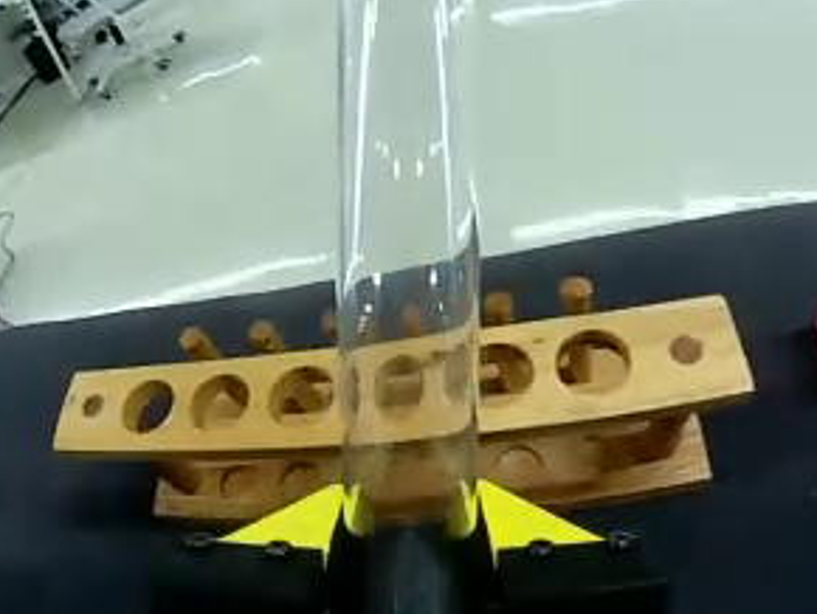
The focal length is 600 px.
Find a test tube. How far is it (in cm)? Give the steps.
Location: (393, 392)
Opposite edges: (339, 357), (474, 357)
Size in the image = 474 - 339 = 135 px
Physical size ≈ 2.2 cm
Depth = focal length * physical size / size in the image = 600 * 2.2 / 135 = 9.8 cm
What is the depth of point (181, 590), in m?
0.070
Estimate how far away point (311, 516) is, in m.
0.097
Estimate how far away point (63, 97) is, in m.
2.797
